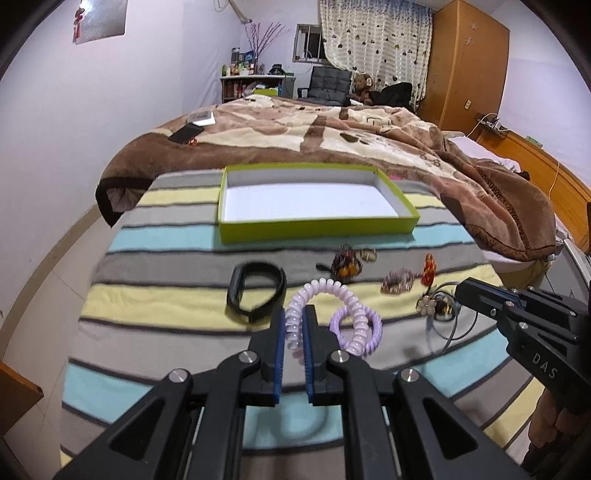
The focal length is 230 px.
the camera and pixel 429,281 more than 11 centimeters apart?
Yes.

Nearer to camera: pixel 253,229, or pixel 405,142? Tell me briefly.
The closer one is pixel 253,229.

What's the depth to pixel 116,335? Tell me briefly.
Roughly 16.0 centimeters from the viewpoint.

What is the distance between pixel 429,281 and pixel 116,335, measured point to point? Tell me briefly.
The distance is about 35.0 centimeters.

